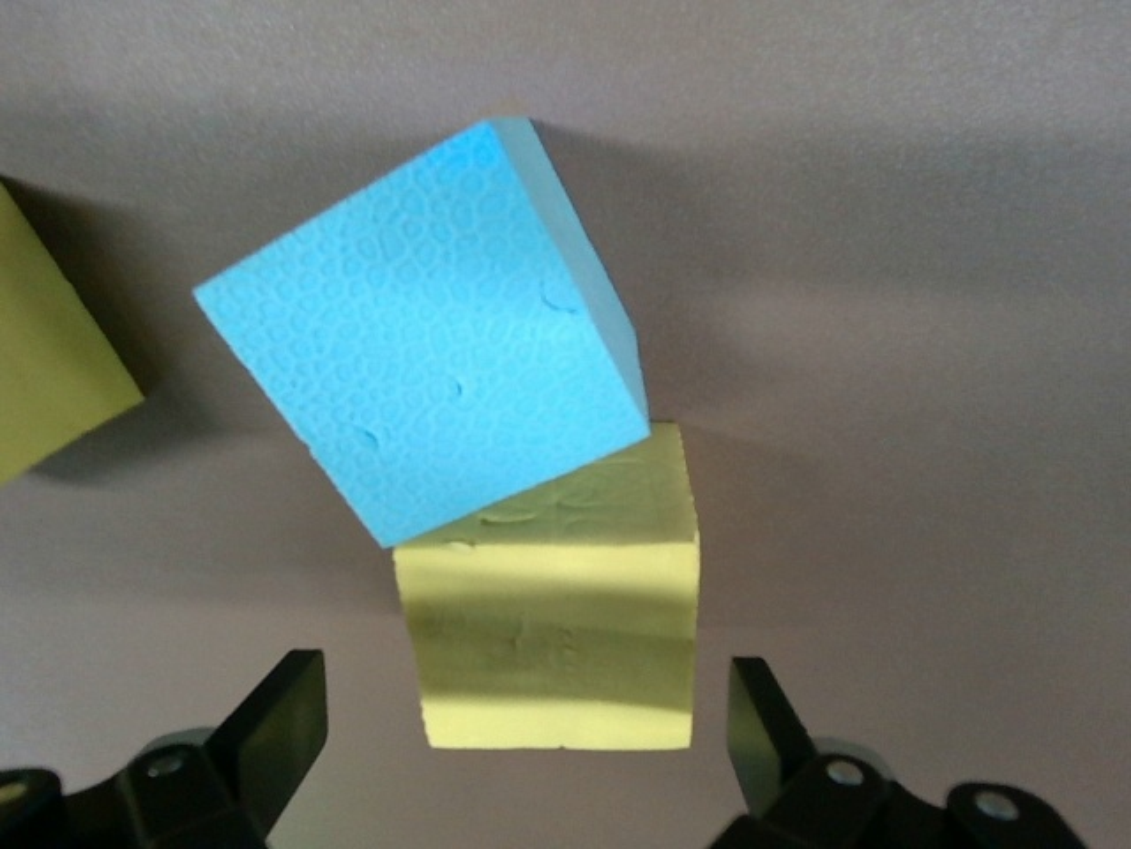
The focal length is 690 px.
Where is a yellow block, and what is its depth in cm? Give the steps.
Pixel: (552, 602)
Edge pixels: (413, 635), (696, 581)
Apparent span = √((696 − 413)² + (635 − 581)²) = 288 px
Physical span ≈ 6.1 cm
Distance from the camera = focal length × physical span ÷ apparent span = 690 × 6.1 ÷ 288 = 14.6 cm
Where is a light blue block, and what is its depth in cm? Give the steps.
Pixel: (437, 335)
Edge pixels: (355, 194), (507, 496)
Apparent span = √((507 − 355)² + (496 − 194)²) = 338 px
Physical span ≈ 5.8 cm
Distance from the camera = focal length × physical span ÷ apparent span = 690 × 5.8 ÷ 338 = 11.8 cm
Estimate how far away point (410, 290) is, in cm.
11.2
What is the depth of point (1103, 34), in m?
0.144
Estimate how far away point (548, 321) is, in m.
0.114
